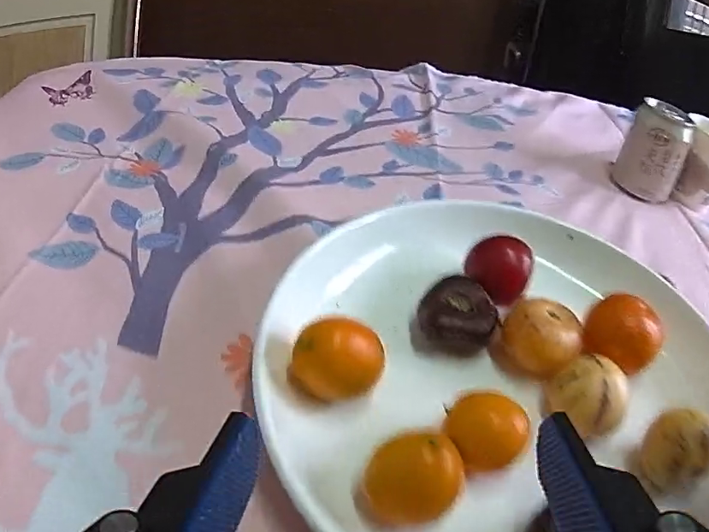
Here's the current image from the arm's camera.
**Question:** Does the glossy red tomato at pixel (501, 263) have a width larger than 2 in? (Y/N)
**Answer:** N

